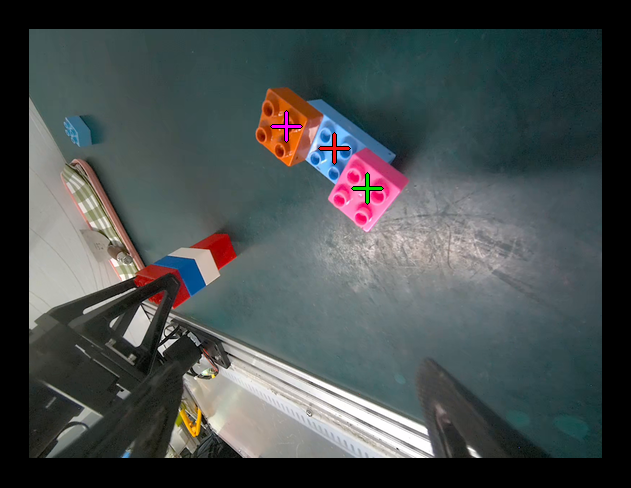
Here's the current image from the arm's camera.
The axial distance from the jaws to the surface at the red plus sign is 10.4 cm.
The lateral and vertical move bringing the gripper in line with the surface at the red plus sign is 2.7 cm to the right and 6.8 cm up.
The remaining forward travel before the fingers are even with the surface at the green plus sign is 7.1 cm.
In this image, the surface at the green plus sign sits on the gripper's right.
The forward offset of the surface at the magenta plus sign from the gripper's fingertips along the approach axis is 9.7 cm.
